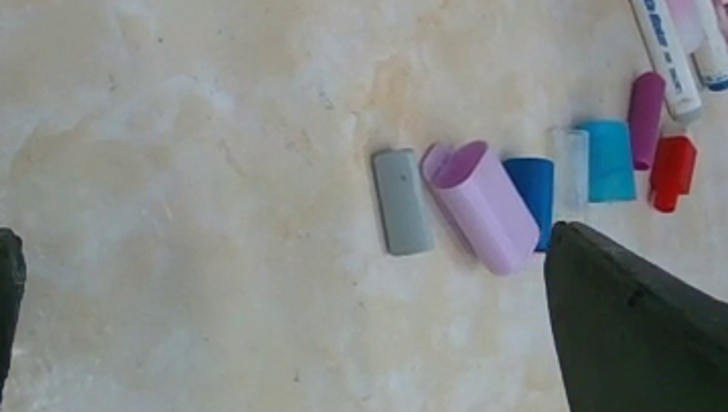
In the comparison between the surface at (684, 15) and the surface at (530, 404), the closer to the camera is the surface at (530, 404).
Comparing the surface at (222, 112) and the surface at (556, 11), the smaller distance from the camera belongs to the surface at (222, 112).
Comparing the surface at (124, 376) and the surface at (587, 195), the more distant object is the surface at (587, 195).
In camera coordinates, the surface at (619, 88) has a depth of 37.6 centimetres.
